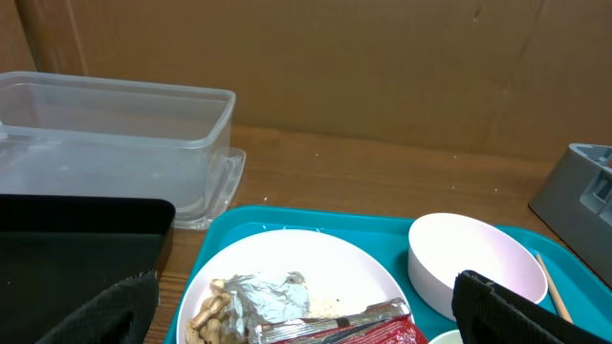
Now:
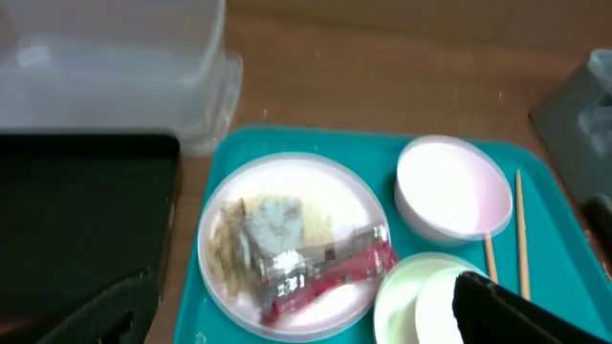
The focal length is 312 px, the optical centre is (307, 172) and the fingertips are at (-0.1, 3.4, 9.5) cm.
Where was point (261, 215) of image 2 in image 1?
[261, 277]
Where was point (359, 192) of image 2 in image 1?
[370, 268]
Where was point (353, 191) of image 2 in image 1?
[364, 267]
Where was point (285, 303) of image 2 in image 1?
out of view
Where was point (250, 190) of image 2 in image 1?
[246, 263]
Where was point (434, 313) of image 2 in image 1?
out of view
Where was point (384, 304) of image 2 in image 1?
out of view
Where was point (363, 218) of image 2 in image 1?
[378, 296]
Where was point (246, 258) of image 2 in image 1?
[239, 329]
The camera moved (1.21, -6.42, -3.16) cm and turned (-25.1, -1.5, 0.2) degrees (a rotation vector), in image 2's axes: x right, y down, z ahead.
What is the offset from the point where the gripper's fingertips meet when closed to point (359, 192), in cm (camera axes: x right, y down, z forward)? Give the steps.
Same point in image 1: (370, 268)
Lens distortion: small
Without the rotation = (370, 268) rotated by (25.1, 1.5, -0.2) degrees = (376, 128)
Parallax in y = 128 - 192 = -64 px
Pixels from centre = 128 - 172 = -44 px
Depth = (focal length * move down - pixels from centre * move ahead) / parallax = (312 * (-6.42) - (-44) * (-3.16)) / (-64) = (-2003.04 - 139.04) / (-64) = -2142.08 / (-64) = 33.5 cm
Right of the camera = (x - centre x) * depth / focal length = (359 - 307) * 33.5 / 312 = 5.6 cm
Down from the camera = (y - centre y) * depth / focal length = (192 - 172) * 33.5 / 312 = 2.1 cm
From the fingertips = (right, down, depth) - fingertips = (5.6, 2.1, 33.5) - (-0.1, 3.4, 9.5) = (5.7, -1.3, 24.0) cm
Between the fingers? no
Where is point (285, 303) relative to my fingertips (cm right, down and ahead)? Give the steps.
Same point in image 1: out of view, so can't triangulate
Depth by eye ~ 25.1 cm
Right of the camera = (x - centre x) * depth / focal length = (285 - 307) * 25.1 / 312 = -1.8 cm
Down from the camera = (y - centre y) * depth / focal length = (303 - 172) * 25.1 / 312 = 10.5 cm
From the fingertips = (right, down, depth) - fingertips = (-1.8, 10.5, 25.1) - (-0.1, 3.4, 9.5) = (-1.7, 7.1, 15.6) cm
Between the fingers? no
